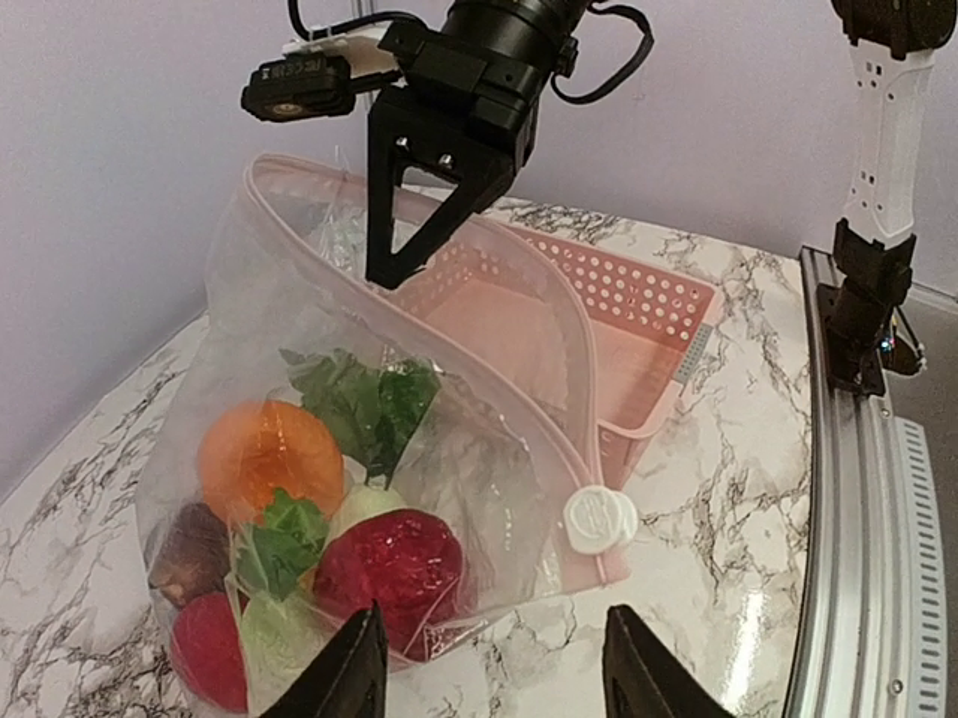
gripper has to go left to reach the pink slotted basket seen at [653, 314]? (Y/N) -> N
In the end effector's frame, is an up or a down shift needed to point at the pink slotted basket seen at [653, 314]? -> down
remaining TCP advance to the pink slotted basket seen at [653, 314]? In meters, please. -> 0.394
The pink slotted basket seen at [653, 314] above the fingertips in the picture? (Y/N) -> Y
